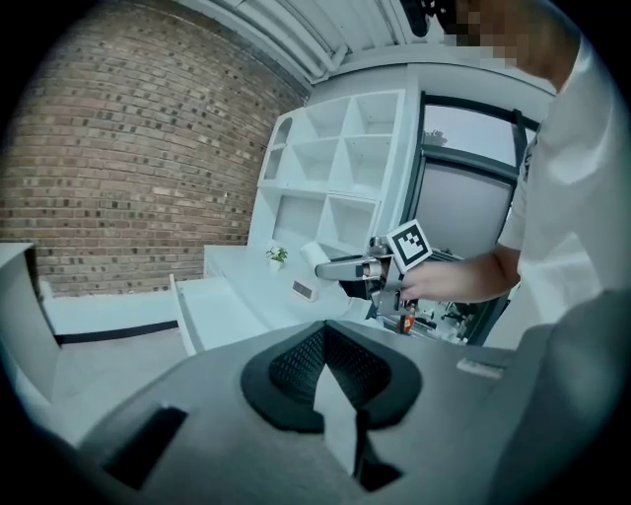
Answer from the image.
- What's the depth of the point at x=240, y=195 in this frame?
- 115.9 centimeters
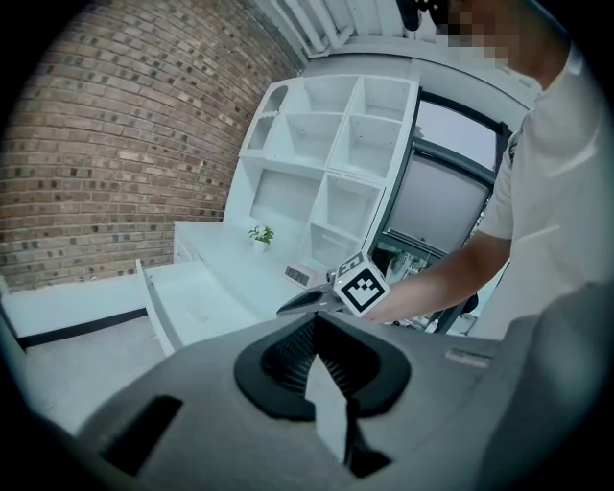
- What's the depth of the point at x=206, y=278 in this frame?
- 58.6 centimeters
